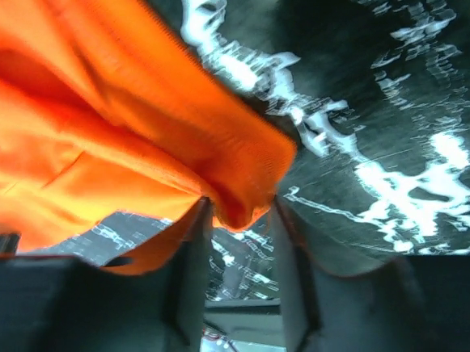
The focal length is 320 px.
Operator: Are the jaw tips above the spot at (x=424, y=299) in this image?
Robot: yes
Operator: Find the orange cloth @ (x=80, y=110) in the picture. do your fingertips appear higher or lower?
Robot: lower
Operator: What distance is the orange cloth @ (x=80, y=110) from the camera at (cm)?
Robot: ~15.2 centimeters
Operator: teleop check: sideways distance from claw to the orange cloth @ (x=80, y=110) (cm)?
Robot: 7.8 centimeters to the left
